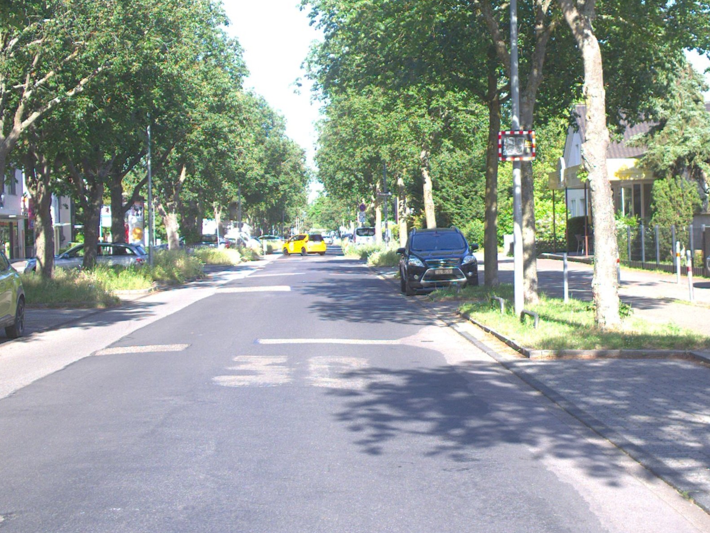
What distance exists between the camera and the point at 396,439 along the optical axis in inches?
464

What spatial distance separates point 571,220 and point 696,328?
49190mm

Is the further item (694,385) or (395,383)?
(395,383)

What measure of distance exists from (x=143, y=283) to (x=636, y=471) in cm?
3513

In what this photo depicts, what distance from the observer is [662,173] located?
5219 cm

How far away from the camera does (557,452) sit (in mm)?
10889

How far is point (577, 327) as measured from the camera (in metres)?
21.8

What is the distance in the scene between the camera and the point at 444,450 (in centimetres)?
1120

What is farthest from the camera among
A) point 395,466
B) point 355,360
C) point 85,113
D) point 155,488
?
point 85,113

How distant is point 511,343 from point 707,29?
821 cm

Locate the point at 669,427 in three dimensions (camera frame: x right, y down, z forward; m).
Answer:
(2.49, 1.26, 12.17)

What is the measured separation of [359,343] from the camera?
21641 mm

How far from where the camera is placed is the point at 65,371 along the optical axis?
18152 mm

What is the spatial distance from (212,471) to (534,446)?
2.62m

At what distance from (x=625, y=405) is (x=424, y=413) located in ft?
6.07

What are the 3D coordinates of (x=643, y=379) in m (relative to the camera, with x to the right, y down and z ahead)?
(2.94, 1.15, 15.72)

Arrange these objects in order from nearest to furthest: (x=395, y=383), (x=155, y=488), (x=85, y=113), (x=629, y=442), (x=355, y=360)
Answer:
(x=155, y=488) → (x=629, y=442) → (x=395, y=383) → (x=355, y=360) → (x=85, y=113)

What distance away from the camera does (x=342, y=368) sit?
17.4 metres

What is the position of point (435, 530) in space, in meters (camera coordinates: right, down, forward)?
(0.42, 1.39, 8.15)

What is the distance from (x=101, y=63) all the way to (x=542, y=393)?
81.4 feet

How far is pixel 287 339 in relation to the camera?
2239 centimetres

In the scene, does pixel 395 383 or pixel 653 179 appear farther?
pixel 653 179
